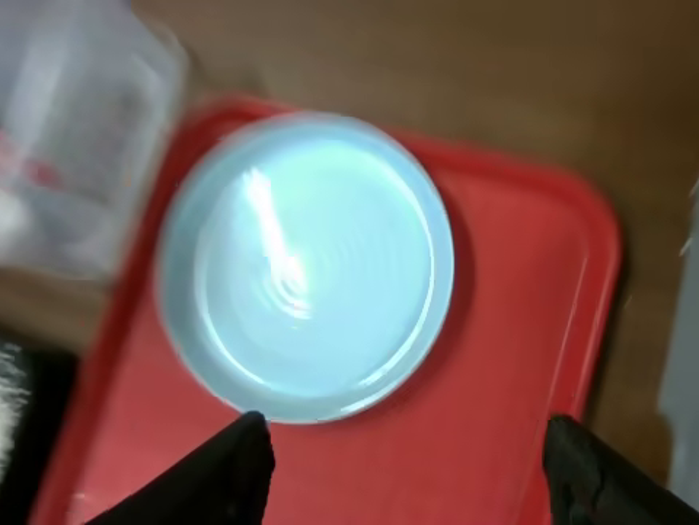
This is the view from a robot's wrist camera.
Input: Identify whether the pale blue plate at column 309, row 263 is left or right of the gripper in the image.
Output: left
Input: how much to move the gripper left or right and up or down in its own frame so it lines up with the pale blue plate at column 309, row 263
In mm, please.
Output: 64 mm to the left, 57 mm down
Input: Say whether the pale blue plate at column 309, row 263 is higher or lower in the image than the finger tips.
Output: higher
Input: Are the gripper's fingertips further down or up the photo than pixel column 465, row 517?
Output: up
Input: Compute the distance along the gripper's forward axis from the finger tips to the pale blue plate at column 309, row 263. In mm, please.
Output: 205 mm
